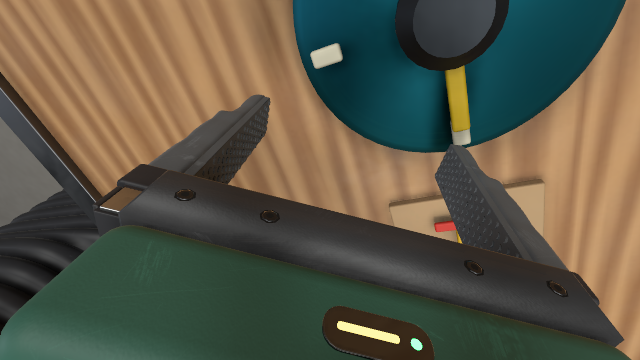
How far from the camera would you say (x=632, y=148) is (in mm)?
208

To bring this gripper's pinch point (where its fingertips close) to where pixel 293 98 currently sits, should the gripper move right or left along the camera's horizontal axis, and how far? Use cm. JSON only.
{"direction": "left", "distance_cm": 4.3}

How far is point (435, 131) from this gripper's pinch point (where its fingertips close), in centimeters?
5.4

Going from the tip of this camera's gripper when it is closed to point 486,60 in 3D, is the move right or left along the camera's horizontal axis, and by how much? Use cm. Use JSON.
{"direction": "right", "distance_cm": 6.9}

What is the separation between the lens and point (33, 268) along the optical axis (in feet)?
1.284

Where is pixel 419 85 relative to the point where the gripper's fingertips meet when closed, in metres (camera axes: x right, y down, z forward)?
(0.037, -0.030, -0.008)

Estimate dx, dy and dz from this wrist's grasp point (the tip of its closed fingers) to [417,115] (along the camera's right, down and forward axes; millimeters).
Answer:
(40, -15, 3)

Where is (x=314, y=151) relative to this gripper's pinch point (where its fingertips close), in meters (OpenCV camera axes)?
(-0.027, 0.001, 0.073)

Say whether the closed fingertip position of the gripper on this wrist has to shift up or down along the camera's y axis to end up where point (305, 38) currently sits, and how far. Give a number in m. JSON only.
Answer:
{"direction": "up", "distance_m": 0.059}

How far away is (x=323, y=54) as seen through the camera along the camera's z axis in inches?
6.67

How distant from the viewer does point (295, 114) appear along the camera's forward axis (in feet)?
0.789

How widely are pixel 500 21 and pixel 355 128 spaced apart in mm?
97

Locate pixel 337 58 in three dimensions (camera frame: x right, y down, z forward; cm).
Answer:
(1.0, -7.0, 16.9)

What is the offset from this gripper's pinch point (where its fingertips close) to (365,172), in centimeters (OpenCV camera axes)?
(1.8, 1.9, 7.4)

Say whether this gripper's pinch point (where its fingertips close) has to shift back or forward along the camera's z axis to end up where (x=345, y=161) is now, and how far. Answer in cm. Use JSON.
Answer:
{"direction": "forward", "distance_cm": 7.2}

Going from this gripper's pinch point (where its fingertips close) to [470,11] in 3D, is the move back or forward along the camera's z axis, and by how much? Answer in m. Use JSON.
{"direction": "back", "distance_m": 0.047}

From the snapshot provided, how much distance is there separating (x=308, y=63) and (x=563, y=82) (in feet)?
0.477

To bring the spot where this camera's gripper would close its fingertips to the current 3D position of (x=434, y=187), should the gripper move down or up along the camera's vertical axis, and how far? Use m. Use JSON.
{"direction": "down", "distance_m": 0.032}

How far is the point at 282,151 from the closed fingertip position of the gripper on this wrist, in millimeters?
96

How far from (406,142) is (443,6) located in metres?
0.083
